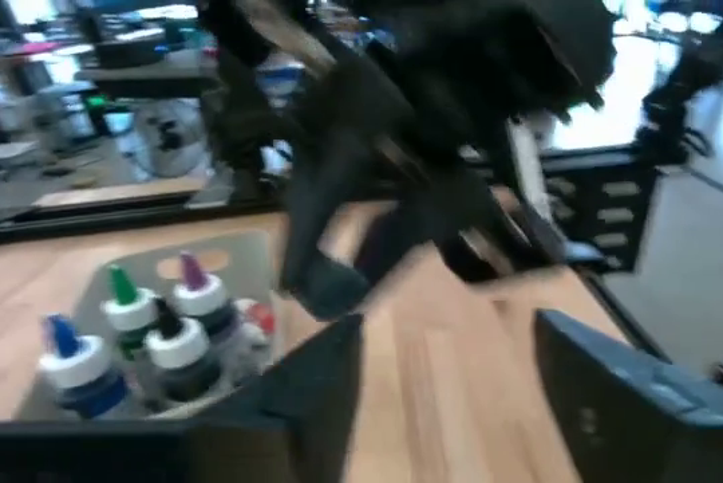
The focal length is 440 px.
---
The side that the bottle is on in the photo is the left.
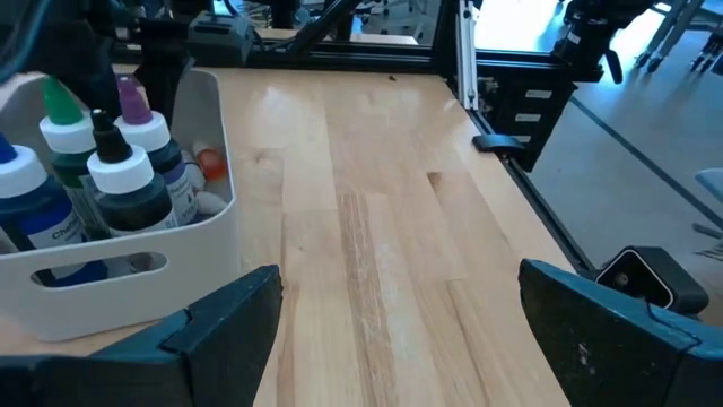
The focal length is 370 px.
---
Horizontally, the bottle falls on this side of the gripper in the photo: left
